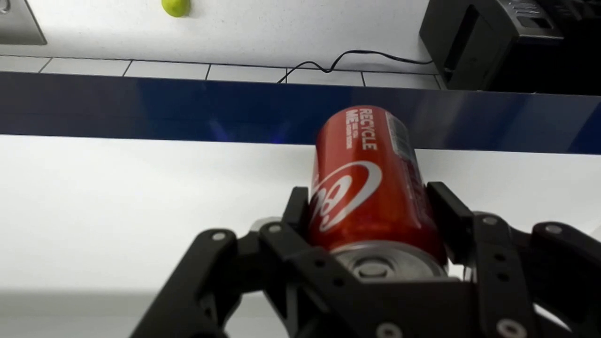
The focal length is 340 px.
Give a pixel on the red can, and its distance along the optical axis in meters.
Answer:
[361, 155], 0.154 meters

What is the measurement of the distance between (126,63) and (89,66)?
8.7cm

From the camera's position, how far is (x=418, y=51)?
893 millimetres

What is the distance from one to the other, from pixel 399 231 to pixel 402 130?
0.072 meters

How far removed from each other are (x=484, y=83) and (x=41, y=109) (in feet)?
1.907

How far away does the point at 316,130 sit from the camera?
243 millimetres

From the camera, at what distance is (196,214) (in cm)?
28.7

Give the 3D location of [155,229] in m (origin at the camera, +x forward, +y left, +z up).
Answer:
(0.304, 0.131, -0.057)

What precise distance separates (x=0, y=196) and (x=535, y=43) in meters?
0.642

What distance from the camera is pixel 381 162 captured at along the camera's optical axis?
0.489 ft

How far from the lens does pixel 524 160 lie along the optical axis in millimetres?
246

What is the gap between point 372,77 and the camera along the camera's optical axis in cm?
91.6

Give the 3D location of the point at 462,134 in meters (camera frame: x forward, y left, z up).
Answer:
(0.251, -0.116, 0.022)

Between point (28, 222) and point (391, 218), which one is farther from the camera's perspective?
point (28, 222)

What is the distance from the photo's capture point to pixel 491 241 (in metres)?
0.104

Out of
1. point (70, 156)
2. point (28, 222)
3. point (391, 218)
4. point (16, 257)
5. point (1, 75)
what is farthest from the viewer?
point (16, 257)

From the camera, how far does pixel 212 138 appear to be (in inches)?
9.10

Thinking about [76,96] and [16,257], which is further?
[16,257]
